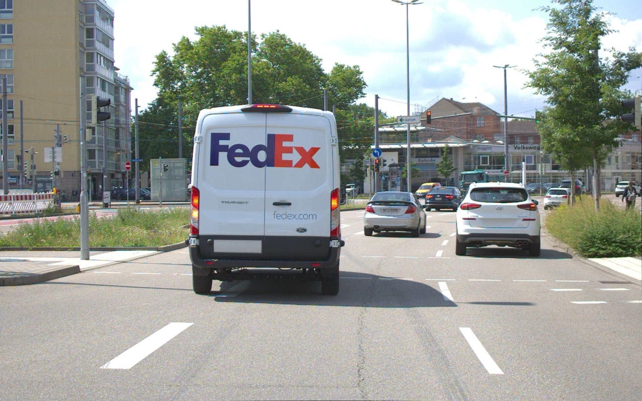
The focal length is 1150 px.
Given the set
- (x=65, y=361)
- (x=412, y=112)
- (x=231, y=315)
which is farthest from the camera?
(x=412, y=112)

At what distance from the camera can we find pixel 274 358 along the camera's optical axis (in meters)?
10.1

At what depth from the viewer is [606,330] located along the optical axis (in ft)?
40.0

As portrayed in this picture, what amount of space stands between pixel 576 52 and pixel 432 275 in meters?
12.8

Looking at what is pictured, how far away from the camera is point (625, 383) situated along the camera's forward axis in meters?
8.97

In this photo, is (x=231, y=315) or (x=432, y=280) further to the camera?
(x=432, y=280)

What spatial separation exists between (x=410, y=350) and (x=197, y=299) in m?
5.03

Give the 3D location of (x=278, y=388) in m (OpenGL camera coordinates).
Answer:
(-0.31, -1.43, -8.58)

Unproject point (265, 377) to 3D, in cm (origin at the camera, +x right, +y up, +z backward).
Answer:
(-42, -142, -902)

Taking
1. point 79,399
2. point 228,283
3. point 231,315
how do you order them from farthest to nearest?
point 228,283
point 231,315
point 79,399

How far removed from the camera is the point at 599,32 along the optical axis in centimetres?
2940

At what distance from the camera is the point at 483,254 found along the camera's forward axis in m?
26.1

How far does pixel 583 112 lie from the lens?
29419mm

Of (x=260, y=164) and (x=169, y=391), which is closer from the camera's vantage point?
(x=169, y=391)

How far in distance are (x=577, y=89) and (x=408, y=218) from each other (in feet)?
24.1

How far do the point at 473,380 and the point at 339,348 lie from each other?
74.8 inches

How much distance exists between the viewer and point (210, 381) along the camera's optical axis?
8.84m

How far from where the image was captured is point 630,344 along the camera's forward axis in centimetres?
1117

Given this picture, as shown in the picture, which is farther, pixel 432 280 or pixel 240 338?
pixel 432 280

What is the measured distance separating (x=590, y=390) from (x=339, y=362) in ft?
7.33

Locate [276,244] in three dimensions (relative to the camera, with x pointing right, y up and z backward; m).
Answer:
(-0.53, -0.59, -14.28)

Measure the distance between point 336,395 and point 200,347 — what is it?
2535 mm

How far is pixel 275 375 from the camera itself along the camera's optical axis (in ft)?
29.9
